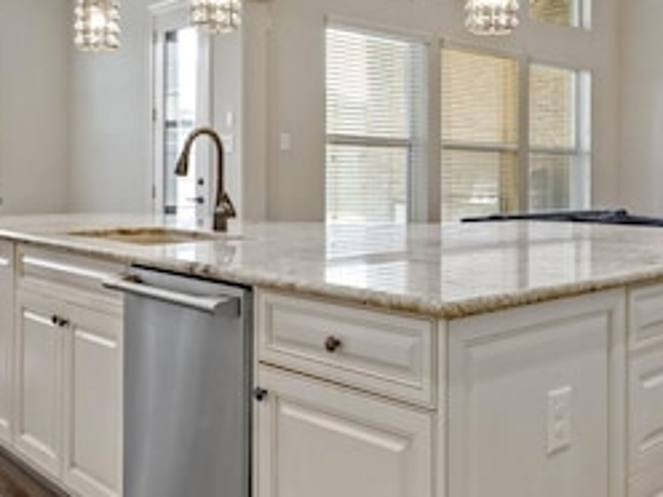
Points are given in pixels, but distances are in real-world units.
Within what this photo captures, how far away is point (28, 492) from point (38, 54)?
5.40 metres

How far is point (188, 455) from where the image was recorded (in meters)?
2.08

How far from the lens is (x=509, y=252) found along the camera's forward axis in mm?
2254

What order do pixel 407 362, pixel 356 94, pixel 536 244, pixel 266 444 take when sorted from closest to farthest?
pixel 407 362 → pixel 266 444 → pixel 536 244 → pixel 356 94

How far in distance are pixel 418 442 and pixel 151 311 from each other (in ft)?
3.07

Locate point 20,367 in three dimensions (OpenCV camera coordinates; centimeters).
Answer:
(-107, 40, 299)

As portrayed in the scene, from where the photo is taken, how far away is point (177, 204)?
6.48 meters

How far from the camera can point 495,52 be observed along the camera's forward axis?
7.57 m

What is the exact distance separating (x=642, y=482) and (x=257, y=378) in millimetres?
947

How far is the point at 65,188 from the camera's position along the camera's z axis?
303 inches

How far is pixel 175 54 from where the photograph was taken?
6.46 m

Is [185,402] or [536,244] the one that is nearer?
[185,402]

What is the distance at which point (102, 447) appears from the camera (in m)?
2.51

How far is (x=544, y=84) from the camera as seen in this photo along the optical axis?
8198mm

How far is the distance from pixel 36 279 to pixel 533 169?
627 centimetres

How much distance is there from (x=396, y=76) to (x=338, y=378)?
551 centimetres

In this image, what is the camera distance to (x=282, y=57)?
230 inches

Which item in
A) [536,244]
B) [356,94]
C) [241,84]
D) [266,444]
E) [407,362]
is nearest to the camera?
[407,362]

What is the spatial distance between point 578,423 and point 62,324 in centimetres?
169

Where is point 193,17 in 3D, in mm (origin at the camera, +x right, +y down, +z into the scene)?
(-578, -995, 3420)

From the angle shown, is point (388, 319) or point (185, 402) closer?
point (388, 319)

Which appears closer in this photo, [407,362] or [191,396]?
[407,362]

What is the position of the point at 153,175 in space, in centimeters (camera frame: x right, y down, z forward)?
(-142, -62, 667)
